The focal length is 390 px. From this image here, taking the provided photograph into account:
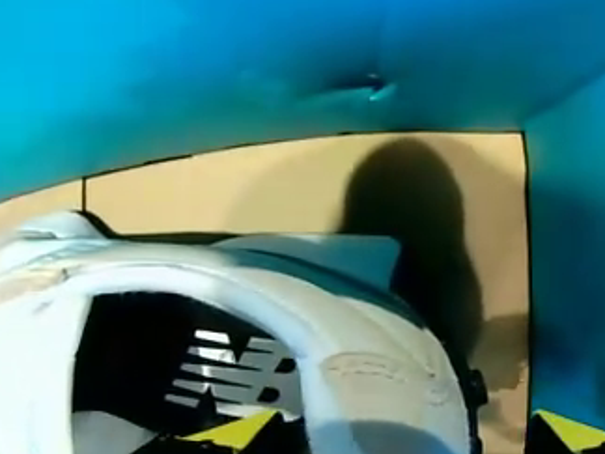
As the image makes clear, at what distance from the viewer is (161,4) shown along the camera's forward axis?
0.06 metres

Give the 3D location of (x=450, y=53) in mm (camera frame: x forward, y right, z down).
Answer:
(87, 34, -45)

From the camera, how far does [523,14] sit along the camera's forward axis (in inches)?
2.54

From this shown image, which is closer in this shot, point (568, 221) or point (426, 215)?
point (568, 221)

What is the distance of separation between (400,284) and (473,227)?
3.9cm

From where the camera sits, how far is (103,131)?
12.6 cm

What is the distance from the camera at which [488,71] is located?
0.10m

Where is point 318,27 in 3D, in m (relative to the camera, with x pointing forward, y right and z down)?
(0.079, 0.001, -0.044)

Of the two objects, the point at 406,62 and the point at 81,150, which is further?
the point at 81,150

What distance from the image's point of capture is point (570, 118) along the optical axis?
0.350 feet

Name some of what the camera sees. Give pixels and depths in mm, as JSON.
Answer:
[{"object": "teal cardboard shoebox", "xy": [344, 2], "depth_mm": 69}]

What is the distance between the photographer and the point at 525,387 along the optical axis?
14.5cm

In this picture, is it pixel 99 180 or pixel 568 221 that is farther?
pixel 99 180

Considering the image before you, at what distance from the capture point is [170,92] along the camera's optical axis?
106mm

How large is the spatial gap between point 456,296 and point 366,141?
7.5 cm

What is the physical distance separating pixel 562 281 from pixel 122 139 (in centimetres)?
17.3

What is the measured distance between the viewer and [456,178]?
0.502 ft

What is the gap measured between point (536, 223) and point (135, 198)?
7.02 inches
